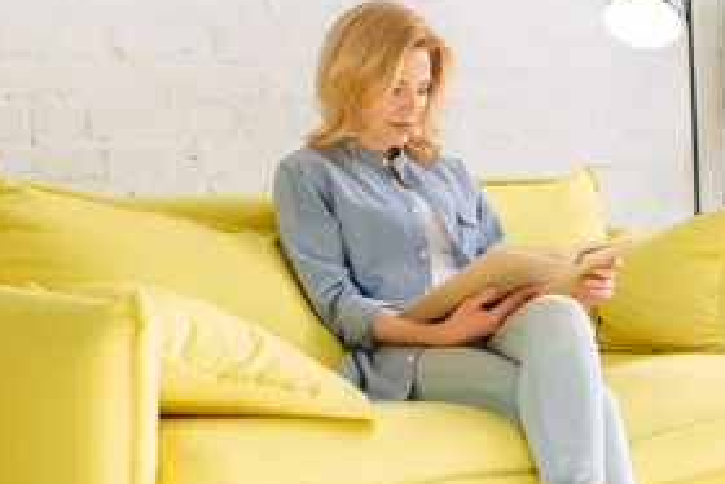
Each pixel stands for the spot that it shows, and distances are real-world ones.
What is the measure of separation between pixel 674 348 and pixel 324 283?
720 mm

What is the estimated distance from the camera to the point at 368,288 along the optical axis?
2.50 m

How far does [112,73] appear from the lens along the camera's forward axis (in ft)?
9.82

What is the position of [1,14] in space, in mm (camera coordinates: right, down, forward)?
(-655, -412, 2829)

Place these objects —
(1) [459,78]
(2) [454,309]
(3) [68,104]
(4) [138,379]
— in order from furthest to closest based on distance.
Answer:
(1) [459,78] > (3) [68,104] > (2) [454,309] > (4) [138,379]

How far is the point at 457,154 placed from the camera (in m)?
3.59

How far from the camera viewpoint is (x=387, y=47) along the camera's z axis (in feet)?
8.22

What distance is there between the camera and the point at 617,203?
3.99 metres

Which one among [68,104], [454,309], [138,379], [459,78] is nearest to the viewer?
[138,379]

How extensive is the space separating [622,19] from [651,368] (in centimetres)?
85

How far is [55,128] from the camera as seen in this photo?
2917mm

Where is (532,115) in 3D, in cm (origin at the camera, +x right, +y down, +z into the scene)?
(41, -30, 376)

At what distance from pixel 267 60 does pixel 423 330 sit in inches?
42.7

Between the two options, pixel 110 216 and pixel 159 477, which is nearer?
pixel 159 477

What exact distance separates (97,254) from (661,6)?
1.30 m

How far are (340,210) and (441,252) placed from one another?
0.22 metres

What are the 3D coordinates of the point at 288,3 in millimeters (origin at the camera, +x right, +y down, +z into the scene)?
(-154, -495, 3260)

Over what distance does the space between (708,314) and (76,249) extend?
1140mm

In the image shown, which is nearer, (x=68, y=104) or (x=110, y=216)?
(x=110, y=216)

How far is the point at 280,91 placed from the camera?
10.7ft

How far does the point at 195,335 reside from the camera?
1.92 m

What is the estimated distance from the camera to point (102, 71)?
9.77ft

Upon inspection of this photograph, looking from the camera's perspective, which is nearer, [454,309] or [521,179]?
[454,309]
